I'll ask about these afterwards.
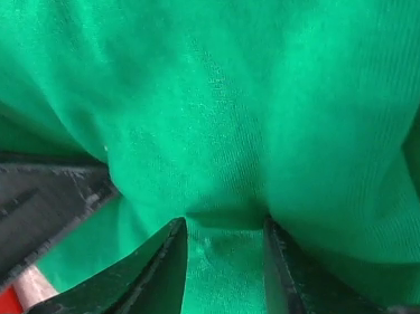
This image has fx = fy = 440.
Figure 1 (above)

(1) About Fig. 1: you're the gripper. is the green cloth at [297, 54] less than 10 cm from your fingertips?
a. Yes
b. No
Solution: a
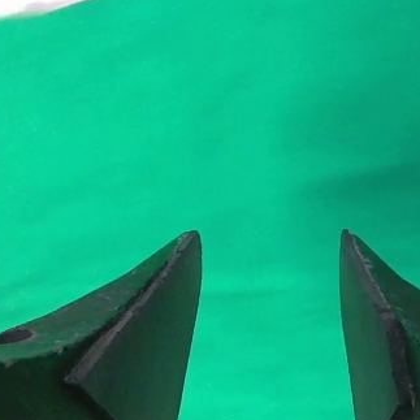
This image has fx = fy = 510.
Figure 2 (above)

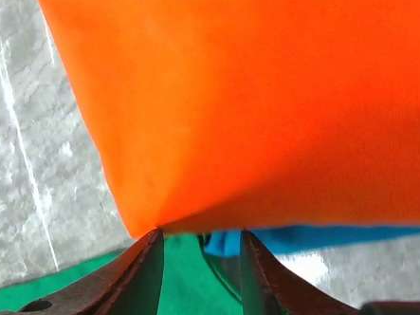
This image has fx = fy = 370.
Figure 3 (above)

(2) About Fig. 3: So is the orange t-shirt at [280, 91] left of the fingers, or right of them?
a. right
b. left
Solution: a
